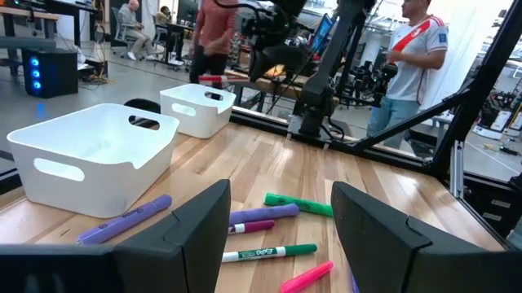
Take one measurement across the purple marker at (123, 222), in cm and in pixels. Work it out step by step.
True size: about 11.3 cm
Edge pixels: (82, 243), (171, 198)
Size in pixels = sqrt((171 - 82)^2 + (243 - 198)^2) = 100 px
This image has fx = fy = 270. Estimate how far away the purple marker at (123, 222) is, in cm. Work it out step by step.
Distance from the camera = focal length * true size / size in pixels = 270 * 11.3 / 100 = 30.5 cm
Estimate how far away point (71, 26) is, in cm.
417.7
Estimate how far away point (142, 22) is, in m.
4.43
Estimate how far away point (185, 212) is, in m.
0.07
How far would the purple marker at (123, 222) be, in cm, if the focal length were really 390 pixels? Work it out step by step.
Distance from the camera = focal length * true size / size in pixels = 390 * 11.3 / 100 = 44.1 cm
